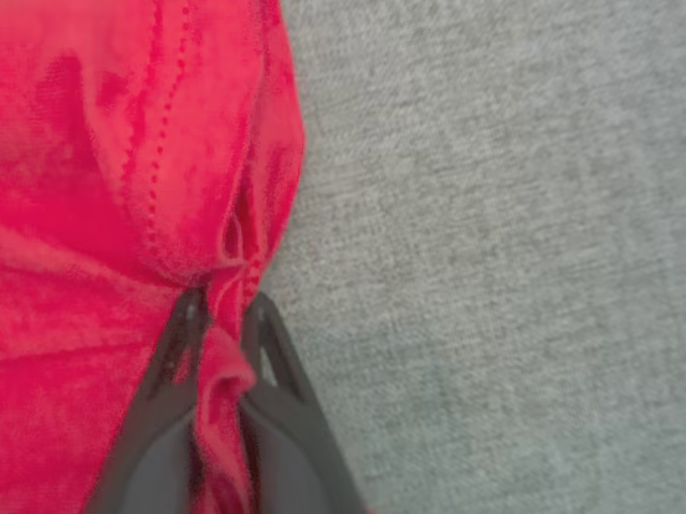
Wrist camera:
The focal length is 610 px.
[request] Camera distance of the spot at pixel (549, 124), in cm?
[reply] 11.3cm, roughly.
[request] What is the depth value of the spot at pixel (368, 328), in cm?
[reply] Looks like 10.7cm.
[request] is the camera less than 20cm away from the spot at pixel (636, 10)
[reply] yes
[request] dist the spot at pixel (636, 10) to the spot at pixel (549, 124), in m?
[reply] The distance is about 0.026m.
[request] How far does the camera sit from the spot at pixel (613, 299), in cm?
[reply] Its depth is about 11.3cm.
